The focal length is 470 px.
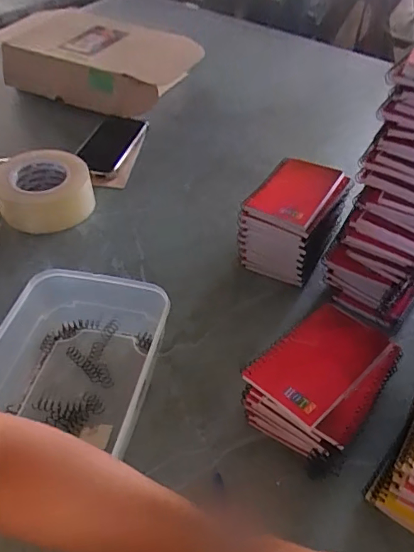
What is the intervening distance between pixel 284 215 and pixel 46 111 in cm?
69.9

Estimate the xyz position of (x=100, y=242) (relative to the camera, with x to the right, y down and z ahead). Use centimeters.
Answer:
(-15.1, -4.2, 69.9)

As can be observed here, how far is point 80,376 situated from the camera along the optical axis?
52.1 centimetres

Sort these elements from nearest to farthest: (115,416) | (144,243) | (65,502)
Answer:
(65,502) → (115,416) → (144,243)

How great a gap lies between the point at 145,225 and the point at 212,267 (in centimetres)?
12.7

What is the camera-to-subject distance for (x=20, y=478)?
286mm

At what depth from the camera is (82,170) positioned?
75.7cm

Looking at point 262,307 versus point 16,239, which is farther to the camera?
point 16,239

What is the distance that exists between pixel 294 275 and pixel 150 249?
21.4 centimetres

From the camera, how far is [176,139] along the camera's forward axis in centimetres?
96.5

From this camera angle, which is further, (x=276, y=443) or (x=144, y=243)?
(x=144, y=243)

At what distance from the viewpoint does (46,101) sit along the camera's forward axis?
1.102 m

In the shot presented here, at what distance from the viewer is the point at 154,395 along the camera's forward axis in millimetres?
508

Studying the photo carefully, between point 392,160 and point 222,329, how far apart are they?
0.874 ft

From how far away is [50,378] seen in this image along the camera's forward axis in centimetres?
52.5

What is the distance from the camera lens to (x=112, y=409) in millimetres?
493

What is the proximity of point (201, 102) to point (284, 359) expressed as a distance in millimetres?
937

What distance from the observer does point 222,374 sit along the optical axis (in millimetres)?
528

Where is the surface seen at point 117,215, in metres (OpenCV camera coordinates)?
(-0.138, -0.088, 0.773)

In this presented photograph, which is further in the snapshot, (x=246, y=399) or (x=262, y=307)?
(x=262, y=307)

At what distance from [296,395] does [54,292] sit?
31.4 cm

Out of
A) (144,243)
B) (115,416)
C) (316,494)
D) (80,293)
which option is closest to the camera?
(316,494)

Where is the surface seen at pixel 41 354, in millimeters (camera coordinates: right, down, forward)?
(-191, 93, 551)
